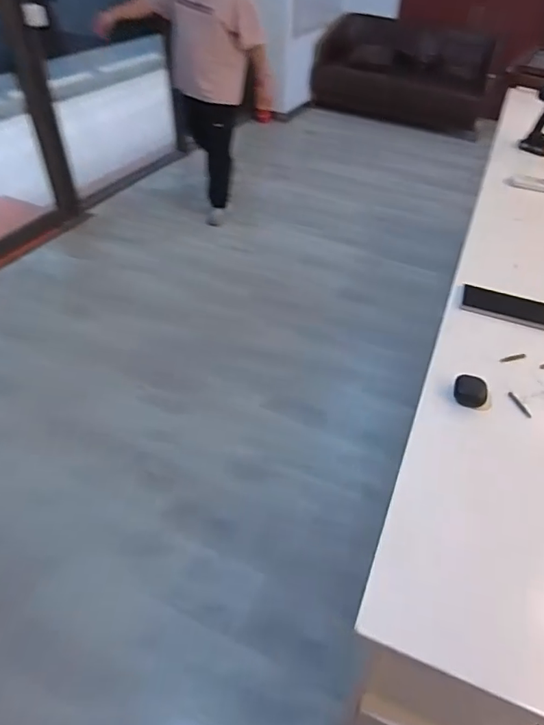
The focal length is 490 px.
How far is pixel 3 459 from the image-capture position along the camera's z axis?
1.731m

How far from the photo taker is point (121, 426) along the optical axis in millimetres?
1836

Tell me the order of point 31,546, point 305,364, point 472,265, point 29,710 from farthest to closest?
1. point 305,364
2. point 31,546
3. point 29,710
4. point 472,265

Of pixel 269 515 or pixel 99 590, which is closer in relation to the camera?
pixel 99 590

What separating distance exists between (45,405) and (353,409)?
113.7cm

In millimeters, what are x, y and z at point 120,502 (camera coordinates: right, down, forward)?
(-495, 459, 1765)

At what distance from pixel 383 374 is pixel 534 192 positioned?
0.999 meters

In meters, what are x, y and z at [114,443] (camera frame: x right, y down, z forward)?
(-0.537, 0.273, 1.816)

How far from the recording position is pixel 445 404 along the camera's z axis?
2.409ft

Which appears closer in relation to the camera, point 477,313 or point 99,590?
point 477,313

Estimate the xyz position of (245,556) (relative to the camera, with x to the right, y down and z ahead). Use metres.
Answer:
(-0.081, 0.676, 1.838)

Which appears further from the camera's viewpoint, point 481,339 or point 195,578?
point 195,578

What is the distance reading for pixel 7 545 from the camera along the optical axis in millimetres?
1630

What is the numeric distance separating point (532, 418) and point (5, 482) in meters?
1.590

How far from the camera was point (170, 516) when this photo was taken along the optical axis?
1.796m

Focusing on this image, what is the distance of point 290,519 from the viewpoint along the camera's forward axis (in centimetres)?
191.5

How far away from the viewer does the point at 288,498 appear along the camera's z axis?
6.365ft

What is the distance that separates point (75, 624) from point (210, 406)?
774 millimetres

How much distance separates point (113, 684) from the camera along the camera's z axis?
1.574m

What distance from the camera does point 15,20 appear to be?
7.160 ft

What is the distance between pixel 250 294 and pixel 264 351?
295 mm

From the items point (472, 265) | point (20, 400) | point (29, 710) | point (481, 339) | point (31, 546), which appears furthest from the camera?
point (20, 400)

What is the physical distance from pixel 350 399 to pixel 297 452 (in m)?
0.306
